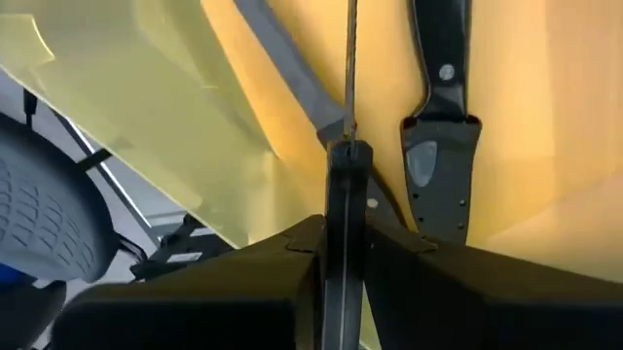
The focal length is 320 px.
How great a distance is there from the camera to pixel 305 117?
0.561 ft

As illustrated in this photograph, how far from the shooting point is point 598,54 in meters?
0.120

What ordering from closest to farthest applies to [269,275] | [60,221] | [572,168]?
[269,275]
[572,168]
[60,221]

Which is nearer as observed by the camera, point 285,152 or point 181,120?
point 181,120

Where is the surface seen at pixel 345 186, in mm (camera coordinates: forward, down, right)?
(92, 3, 10)

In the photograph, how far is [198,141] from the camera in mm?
162

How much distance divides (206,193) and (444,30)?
0.126 m

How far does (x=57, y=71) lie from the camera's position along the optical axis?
0.130 metres

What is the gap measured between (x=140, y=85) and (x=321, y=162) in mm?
101

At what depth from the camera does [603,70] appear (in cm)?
12.2

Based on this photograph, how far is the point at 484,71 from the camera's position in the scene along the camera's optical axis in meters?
0.134

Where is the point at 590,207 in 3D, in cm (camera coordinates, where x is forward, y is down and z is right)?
(15.1, 1.5, 13.5)

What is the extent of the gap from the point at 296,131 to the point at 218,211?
6.1 centimetres

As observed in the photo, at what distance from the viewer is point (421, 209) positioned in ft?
0.561

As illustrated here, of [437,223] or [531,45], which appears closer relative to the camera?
[531,45]

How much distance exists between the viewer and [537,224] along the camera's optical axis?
16.4cm

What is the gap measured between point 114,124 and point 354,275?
0.120 m
